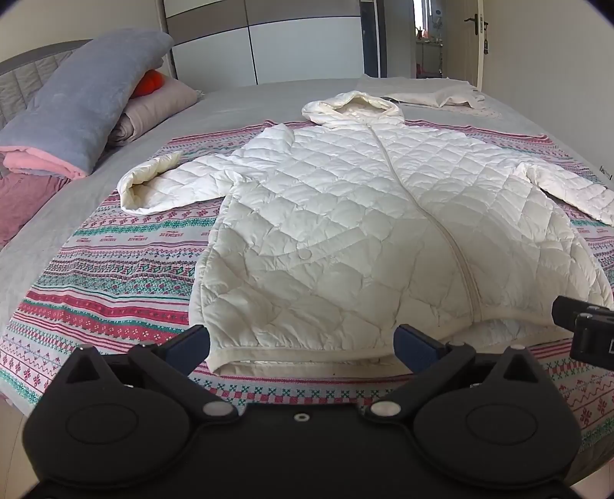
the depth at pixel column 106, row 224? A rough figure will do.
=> Roughly 16 inches.
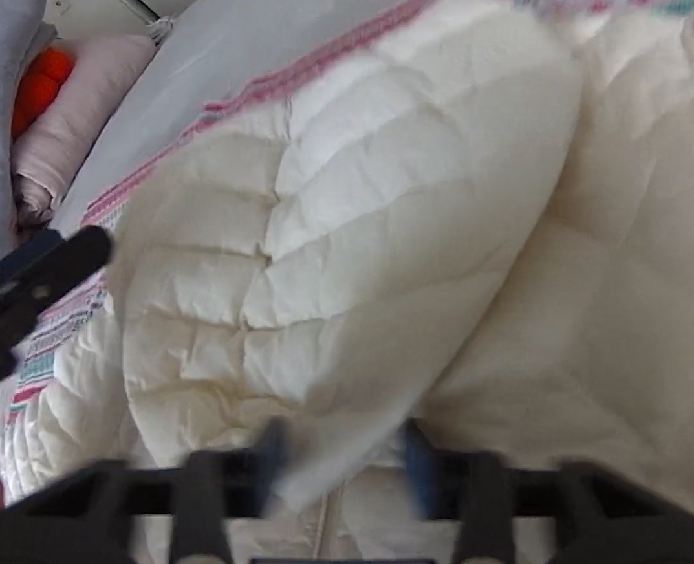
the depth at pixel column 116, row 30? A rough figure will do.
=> Roughly 71 inches.
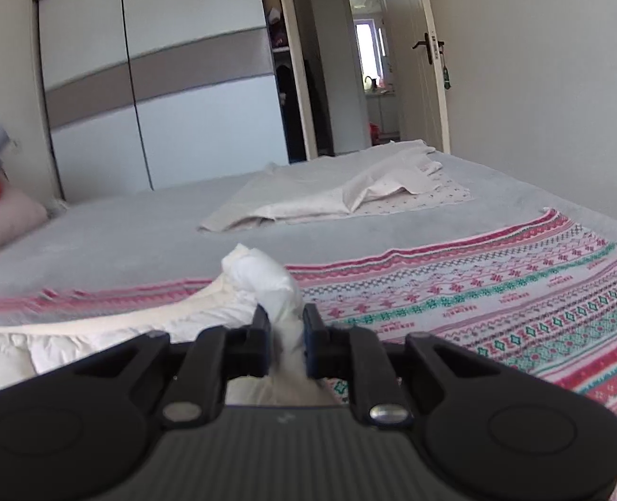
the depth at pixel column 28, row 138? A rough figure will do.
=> Roughly 65 inches.
